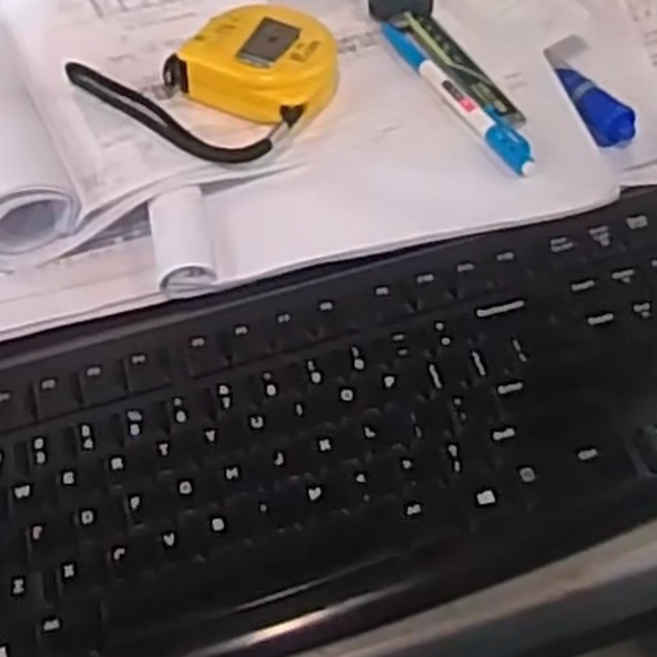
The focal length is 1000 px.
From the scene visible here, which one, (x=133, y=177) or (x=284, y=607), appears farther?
(x=133, y=177)

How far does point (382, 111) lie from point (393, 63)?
4.0 centimetres

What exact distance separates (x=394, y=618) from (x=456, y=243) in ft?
0.551

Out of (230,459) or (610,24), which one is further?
(610,24)

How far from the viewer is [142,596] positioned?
1.237 ft

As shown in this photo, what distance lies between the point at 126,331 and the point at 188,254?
0.144 ft

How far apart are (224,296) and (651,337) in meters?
0.185

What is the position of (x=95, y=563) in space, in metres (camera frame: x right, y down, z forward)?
(-0.087, 0.088, 0.384)

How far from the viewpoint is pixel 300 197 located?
471 millimetres

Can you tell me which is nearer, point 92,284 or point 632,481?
point 632,481

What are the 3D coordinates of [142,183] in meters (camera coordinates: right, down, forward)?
(-0.086, -0.067, 0.468)

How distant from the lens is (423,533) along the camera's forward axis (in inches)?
14.88

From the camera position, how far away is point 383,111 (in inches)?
19.72

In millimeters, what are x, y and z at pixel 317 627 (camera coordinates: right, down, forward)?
(-4, 112, 375)

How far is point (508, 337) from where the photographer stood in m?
0.418

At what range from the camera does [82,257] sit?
47.0 cm

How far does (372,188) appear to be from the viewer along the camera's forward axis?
473mm

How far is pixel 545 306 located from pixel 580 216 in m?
0.054

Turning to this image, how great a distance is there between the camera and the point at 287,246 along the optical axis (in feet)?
1.494

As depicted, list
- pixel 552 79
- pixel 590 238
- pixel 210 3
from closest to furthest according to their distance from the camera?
pixel 590 238 < pixel 552 79 < pixel 210 3

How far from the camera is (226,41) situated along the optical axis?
1.610ft

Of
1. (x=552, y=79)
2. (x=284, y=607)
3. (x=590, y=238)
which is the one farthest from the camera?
(x=552, y=79)

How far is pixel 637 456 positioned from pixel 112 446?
0.210m
